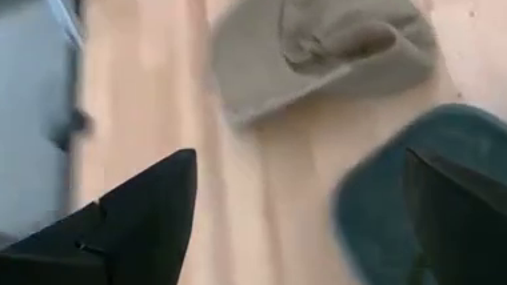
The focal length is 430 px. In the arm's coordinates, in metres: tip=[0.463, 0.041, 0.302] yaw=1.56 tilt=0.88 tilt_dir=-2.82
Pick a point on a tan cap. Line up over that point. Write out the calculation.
Tan cap: at (327, 28)
Spot straight below the gripper: (398, 259)
Error right in the picture ~ -0.034 m
Error up in the picture ~ 0.209 m
Picture right, in the arm's axes = (cos(yaw), sin(yaw)) = (cos(1.56), sin(1.56)) = (0.011, 1.000)
Picture up, in the arm's axes = (-sin(yaw), cos(yaw)) = (-1.000, 0.011)
Move = error right * picture right + error up * picture up = -0.034 * (0.011, 1.000) + 0.209 * (-1.000, 0.011) = (-0.209, -0.032) m
Goal = tip + move = (0.463, 0.041) + (-0.209, -0.032) = (0.254, 0.009) m
Length of the move = sqrt((-0.209)**2 + (-0.032)**2) = 0.211 m
Lined up before the move (within 0.02 m)? 0.211 >= 0.02, so no
